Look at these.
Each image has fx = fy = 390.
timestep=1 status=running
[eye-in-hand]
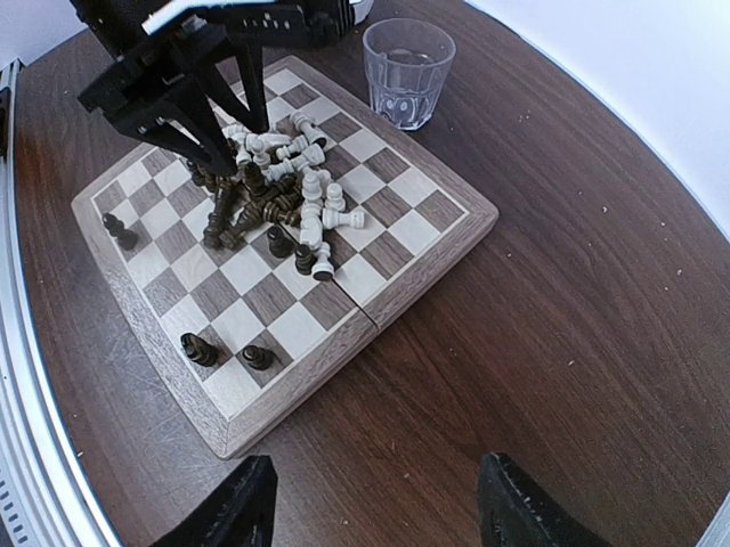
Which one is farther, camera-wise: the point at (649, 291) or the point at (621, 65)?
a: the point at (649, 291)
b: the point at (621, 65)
b
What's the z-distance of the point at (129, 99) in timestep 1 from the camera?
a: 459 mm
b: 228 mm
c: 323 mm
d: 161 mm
d
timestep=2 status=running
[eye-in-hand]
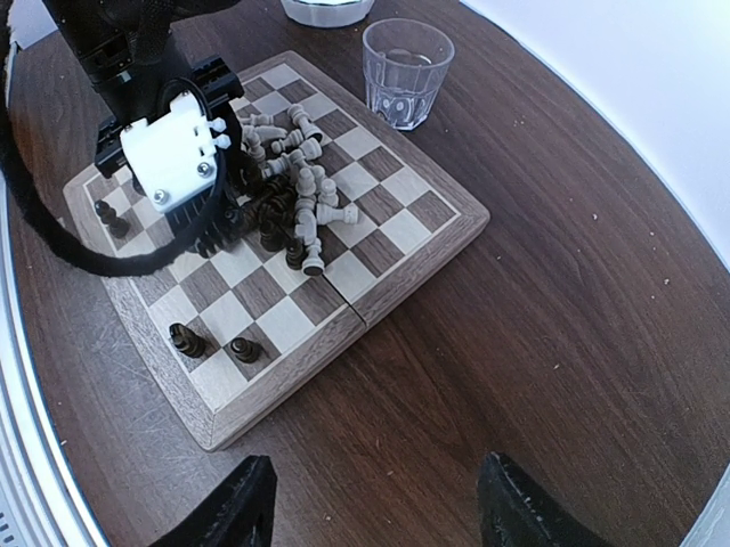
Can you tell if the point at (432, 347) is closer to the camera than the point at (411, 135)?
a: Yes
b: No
a
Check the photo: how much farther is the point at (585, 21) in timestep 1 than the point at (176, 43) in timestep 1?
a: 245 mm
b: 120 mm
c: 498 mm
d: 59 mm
a
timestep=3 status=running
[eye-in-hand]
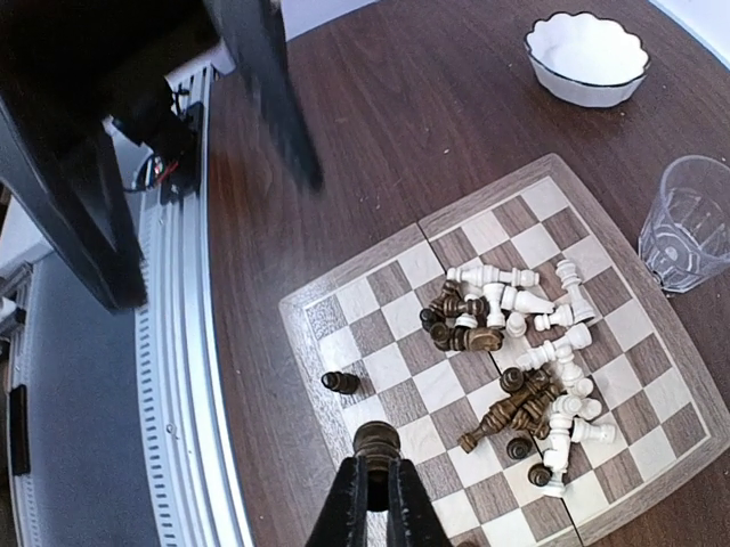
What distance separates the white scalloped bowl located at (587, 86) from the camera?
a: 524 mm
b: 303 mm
b
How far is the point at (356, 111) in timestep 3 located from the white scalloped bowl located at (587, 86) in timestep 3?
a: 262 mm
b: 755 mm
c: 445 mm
a
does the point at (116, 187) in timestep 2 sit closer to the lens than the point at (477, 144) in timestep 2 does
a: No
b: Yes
b
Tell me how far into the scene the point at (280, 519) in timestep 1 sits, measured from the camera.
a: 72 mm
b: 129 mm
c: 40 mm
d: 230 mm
d
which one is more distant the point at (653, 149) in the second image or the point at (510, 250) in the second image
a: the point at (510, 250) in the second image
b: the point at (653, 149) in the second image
b
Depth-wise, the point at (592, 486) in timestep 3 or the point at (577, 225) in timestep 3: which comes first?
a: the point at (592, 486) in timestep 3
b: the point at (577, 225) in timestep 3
a
